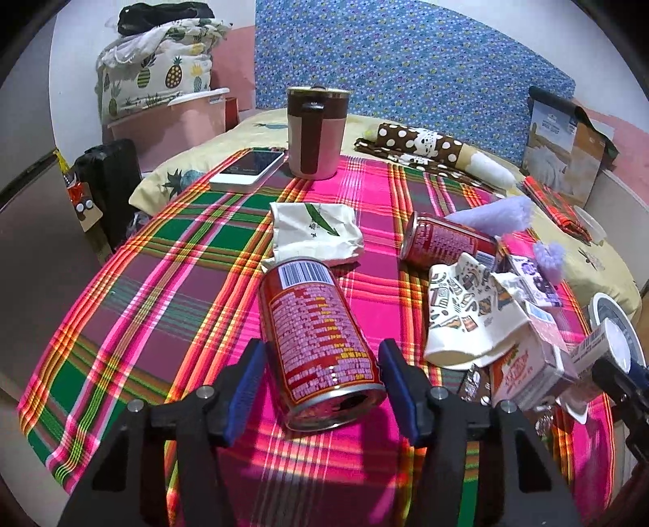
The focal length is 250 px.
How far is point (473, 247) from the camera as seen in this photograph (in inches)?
7.28

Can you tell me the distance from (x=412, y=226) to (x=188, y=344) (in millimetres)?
196

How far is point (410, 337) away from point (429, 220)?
0.10m

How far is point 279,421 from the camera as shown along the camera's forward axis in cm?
12.3

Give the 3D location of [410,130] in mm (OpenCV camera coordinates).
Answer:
(272, -454, 629)

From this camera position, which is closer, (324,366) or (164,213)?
(324,366)

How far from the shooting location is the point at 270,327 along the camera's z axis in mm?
117

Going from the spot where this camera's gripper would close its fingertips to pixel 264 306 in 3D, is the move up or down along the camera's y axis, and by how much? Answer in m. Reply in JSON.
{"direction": "up", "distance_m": 0.021}

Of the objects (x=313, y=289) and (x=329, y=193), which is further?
(x=329, y=193)

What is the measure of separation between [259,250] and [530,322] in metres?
0.22

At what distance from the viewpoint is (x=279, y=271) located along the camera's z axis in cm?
13.4

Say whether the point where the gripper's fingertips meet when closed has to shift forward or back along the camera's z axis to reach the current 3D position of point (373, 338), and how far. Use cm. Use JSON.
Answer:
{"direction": "forward", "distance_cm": 3.7}

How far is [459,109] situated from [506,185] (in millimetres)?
801

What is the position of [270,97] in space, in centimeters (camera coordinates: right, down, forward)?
(-29.5, -105.7, 114.6)

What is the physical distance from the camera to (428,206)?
1.059ft

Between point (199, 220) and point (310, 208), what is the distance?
0.15m

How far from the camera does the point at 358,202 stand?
30.3 centimetres

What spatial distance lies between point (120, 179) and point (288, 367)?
1.01 metres

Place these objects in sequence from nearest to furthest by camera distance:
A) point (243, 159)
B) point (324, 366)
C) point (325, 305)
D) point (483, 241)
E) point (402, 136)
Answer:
1. point (324, 366)
2. point (325, 305)
3. point (483, 241)
4. point (243, 159)
5. point (402, 136)

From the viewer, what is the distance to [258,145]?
26.38 inches

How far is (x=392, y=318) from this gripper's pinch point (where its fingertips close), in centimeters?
7.4

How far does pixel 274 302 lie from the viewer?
0.401 feet

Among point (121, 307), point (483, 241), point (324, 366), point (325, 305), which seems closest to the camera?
point (324, 366)

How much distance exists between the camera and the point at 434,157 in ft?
2.08

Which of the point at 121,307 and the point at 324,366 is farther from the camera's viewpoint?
the point at 121,307

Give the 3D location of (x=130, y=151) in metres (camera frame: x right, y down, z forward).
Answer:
(-0.742, -0.499, 0.660)

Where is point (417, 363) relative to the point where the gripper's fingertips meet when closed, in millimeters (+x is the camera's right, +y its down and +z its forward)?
(66, 23, 25)
